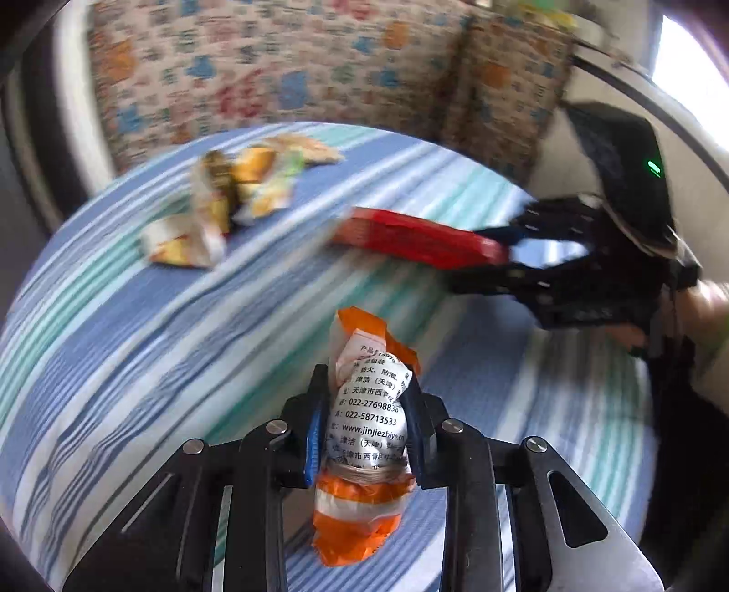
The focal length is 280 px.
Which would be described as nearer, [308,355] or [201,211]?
[308,355]

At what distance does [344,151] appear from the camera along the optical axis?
0.310m

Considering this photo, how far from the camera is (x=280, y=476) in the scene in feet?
0.208

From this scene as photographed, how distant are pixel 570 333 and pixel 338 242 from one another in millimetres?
197

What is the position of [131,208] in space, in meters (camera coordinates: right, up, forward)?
(-0.244, 0.098, 0.213)

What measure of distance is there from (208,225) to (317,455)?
16.7 centimetres

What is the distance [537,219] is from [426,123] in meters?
0.786

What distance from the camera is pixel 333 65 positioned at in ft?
1.570

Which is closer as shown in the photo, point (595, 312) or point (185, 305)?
point (595, 312)

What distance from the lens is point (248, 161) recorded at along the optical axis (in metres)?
0.186

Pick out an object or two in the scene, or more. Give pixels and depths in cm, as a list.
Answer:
- red wrapper (410, 237): 18.2 cm
- striped tablecloth (137, 328): 14.0 cm

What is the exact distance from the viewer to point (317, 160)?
0.258m

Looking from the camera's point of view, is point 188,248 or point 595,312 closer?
point 595,312

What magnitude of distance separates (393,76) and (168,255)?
725 millimetres

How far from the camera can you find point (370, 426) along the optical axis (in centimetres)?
8.4

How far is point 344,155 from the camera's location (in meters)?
0.301

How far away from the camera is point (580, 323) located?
0.116 m

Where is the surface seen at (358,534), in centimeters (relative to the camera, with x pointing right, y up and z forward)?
(-0.1, -8.3, 7.4)
